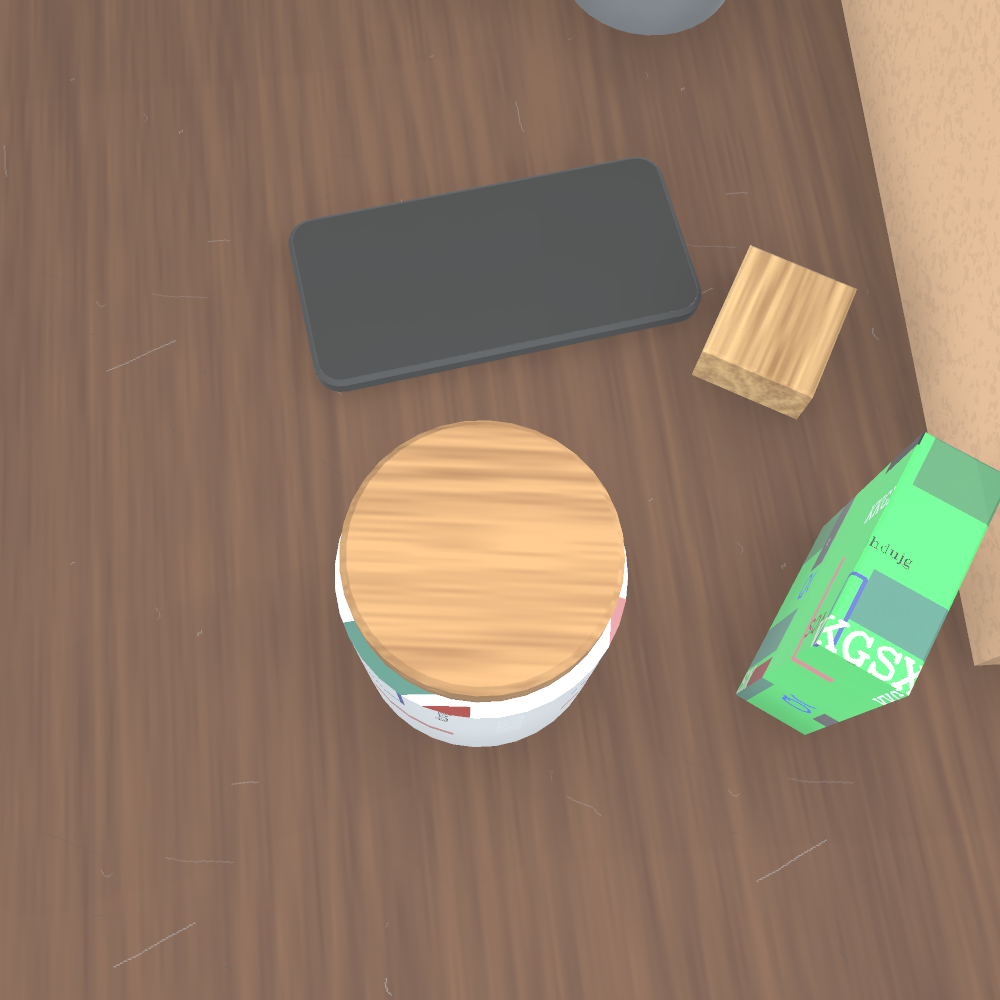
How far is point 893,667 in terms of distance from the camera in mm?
283

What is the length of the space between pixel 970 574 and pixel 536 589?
18.4 cm

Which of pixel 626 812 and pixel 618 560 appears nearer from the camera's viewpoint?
pixel 618 560

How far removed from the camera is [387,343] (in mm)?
403

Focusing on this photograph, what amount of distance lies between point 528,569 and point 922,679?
17.5 cm

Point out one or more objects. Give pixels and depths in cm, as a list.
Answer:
- box (875, 589): 28.9 cm
- jar (481, 580): 27.9 cm

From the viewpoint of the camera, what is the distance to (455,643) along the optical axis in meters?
0.273

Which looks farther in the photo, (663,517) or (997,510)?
(663,517)

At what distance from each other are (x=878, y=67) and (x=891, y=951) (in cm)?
33.0

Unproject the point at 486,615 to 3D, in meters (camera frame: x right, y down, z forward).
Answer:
(-0.003, 0.029, 0.276)

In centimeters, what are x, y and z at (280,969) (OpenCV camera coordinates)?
(-6.9, 14.8, 34.2)

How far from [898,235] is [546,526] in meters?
0.228

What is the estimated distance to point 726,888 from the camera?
0.353m

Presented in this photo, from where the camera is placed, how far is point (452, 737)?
33.9 cm

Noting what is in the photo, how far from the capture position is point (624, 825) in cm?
35.9

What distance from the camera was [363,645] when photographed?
0.291 metres

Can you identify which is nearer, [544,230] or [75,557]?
[75,557]

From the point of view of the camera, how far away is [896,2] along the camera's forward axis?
41.4 cm
